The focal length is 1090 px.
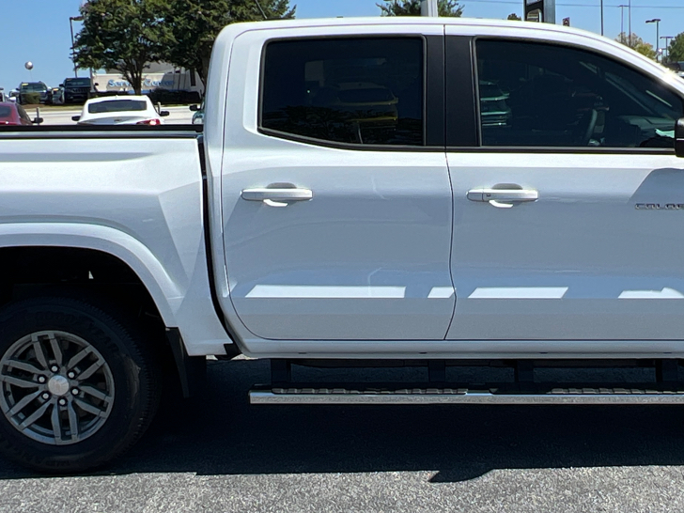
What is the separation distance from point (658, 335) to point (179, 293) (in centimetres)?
208

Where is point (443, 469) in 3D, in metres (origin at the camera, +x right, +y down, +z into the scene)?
(0.46, 0.96, 4.85)

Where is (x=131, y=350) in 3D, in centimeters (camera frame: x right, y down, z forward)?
(-91, 41, 481)

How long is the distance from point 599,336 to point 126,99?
22299 mm

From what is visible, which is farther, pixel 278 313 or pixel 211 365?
pixel 211 365

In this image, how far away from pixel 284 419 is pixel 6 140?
1.96m

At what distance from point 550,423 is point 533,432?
183mm

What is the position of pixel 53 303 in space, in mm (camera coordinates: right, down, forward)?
(-1245, 208, 4813)

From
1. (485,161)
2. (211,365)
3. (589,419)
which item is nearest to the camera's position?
(485,161)

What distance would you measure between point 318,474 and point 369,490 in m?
0.32

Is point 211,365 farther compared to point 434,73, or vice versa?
point 211,365

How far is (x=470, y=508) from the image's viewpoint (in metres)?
4.37

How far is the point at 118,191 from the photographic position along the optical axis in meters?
4.69

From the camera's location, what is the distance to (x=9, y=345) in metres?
4.81

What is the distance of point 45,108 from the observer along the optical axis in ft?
216

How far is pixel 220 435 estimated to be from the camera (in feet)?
17.9

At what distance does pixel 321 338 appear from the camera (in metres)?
4.77

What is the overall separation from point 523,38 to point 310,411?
2.30m

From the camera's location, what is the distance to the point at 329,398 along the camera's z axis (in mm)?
4683

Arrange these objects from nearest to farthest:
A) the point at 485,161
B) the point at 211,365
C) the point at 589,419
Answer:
the point at 485,161
the point at 589,419
the point at 211,365

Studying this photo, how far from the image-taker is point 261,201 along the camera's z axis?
4.63 m

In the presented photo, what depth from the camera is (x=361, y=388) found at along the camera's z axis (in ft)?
15.6
